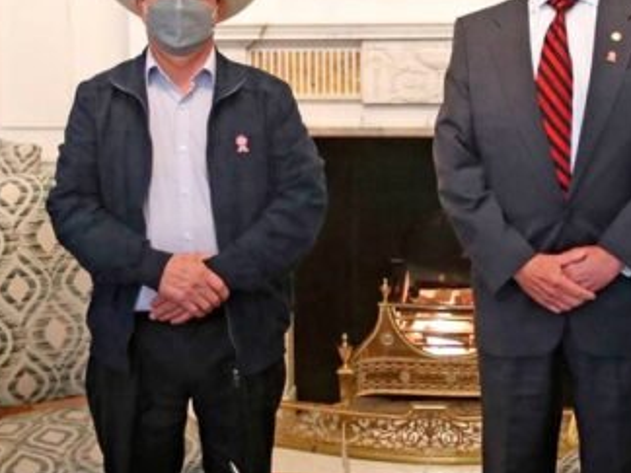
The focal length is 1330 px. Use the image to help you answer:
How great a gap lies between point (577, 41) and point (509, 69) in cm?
14

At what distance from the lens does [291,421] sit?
4.43 metres

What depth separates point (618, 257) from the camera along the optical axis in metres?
2.35

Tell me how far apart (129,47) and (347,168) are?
2.90 feet

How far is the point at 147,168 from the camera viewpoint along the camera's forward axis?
8.21ft

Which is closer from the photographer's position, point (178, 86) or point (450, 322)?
point (178, 86)

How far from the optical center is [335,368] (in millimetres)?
4687

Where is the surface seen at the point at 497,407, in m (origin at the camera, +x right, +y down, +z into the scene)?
(0.34, 0.32, 2.49)

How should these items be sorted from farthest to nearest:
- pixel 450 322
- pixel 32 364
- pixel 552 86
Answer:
pixel 450 322 → pixel 32 364 → pixel 552 86

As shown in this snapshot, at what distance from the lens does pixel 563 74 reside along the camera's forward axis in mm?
2457

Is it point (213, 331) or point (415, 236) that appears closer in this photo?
point (213, 331)

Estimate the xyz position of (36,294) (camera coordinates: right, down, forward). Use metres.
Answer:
(-0.65, 0.14, 3.13)

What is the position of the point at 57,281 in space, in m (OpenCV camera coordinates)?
(-0.60, 0.11, 3.17)

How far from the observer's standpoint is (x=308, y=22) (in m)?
4.38

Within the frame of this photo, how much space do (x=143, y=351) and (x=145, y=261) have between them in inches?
7.5

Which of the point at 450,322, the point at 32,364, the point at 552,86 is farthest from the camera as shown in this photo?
the point at 450,322

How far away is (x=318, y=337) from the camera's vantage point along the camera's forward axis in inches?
183

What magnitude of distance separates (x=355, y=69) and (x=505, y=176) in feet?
6.56

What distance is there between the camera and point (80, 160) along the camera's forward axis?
2.52 m

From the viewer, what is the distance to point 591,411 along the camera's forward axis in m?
2.45

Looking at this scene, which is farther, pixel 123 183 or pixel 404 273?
pixel 404 273

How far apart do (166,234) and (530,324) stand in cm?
70

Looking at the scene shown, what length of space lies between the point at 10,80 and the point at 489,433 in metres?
2.89
